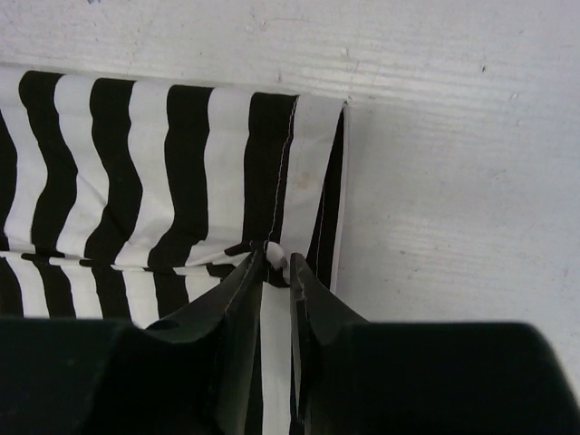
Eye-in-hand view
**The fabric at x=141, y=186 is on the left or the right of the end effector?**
Left

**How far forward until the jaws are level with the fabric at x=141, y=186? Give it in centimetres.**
4.3 cm

